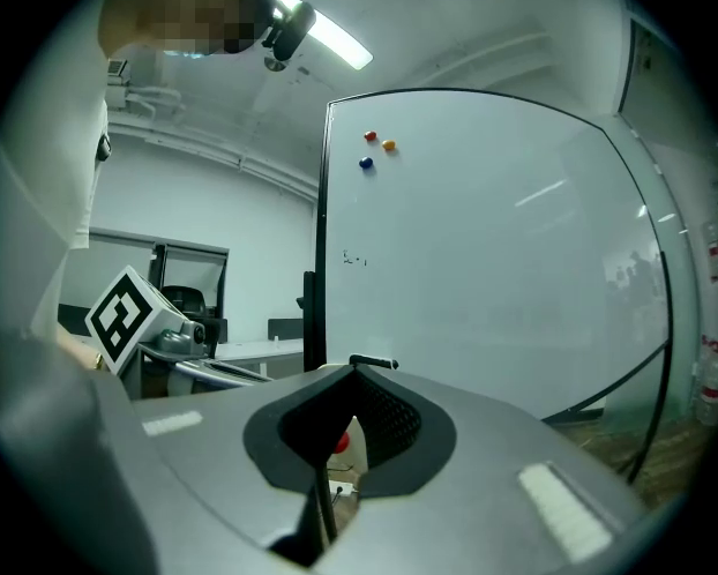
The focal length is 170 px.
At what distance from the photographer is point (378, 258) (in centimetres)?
29.8

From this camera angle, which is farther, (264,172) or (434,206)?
(264,172)

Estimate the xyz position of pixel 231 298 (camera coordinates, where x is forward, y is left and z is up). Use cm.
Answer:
(170.0, 143.0, -13.0)

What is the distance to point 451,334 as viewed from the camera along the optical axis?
0.843 feet

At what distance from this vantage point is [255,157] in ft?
5.15

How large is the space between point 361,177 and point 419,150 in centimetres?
14.4

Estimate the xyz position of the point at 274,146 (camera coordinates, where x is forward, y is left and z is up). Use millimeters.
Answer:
(1898, 1198, 1995)

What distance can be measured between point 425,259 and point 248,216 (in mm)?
2310

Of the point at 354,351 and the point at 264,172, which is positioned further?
the point at 264,172

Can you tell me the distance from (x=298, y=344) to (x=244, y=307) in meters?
0.77

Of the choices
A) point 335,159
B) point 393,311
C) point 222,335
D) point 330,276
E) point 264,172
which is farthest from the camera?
point 264,172

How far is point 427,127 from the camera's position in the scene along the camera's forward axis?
0.31 m

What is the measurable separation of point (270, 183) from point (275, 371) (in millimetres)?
2416

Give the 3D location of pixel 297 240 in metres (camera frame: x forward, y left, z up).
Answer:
(2.321, 0.867, 0.656)

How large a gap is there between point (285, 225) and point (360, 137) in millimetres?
2175

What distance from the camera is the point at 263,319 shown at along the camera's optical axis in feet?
6.30

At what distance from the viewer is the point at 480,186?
0.897ft

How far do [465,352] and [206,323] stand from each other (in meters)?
1.33

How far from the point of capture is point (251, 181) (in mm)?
1843

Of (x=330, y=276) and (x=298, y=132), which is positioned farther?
(x=298, y=132)

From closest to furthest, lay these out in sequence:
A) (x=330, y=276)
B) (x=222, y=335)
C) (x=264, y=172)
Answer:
(x=330, y=276) → (x=222, y=335) → (x=264, y=172)

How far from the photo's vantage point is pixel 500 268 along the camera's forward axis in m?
0.25

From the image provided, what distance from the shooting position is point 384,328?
0.921 feet
